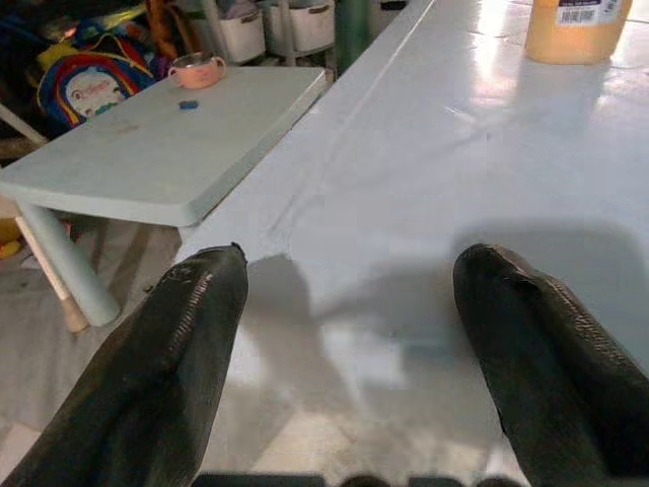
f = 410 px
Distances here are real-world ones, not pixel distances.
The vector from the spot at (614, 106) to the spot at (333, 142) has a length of 14 centimetres.
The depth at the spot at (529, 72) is 25 centimetres.
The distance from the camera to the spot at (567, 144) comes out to 18 centimetres.
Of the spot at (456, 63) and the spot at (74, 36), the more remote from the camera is the spot at (74, 36).
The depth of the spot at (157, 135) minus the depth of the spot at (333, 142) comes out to 70 centimetres.
